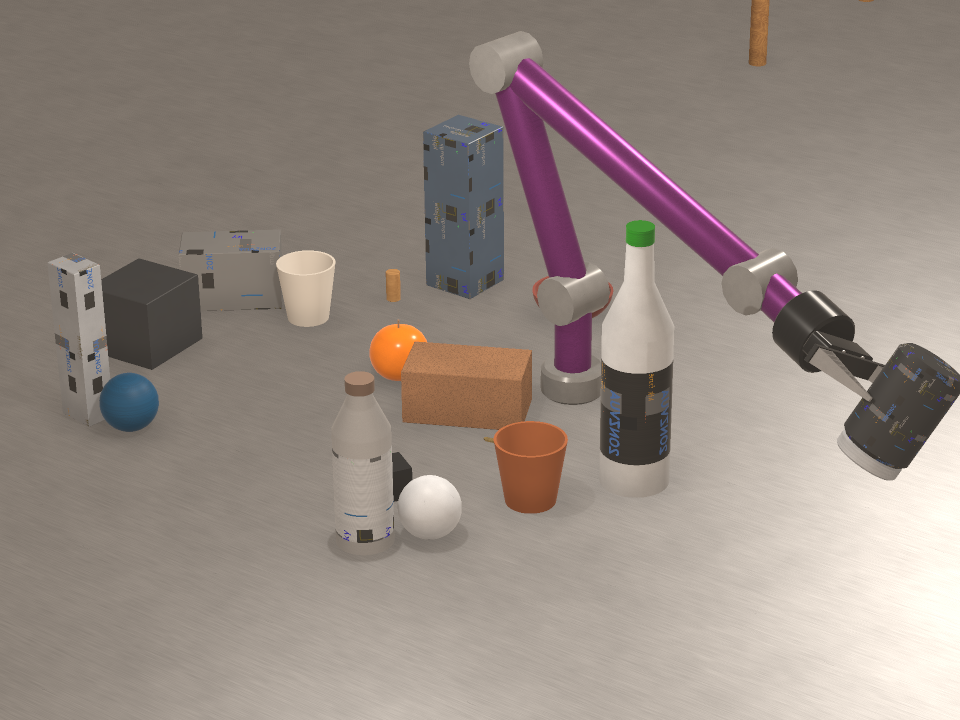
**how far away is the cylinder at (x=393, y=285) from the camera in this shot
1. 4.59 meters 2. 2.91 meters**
2. 2.91 meters

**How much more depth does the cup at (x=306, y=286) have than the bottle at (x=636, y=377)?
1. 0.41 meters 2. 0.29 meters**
1. 0.41 meters

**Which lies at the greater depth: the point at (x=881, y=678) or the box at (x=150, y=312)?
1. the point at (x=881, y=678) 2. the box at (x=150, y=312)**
2. the box at (x=150, y=312)

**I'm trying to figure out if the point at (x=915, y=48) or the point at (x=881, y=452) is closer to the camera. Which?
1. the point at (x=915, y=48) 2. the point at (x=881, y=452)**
2. the point at (x=881, y=452)

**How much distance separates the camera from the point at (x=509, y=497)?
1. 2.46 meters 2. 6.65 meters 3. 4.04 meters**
1. 2.46 meters

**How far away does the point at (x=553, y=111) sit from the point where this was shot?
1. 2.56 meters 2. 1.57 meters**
1. 2.56 meters

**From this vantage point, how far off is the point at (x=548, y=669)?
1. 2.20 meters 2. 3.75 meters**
1. 2.20 meters

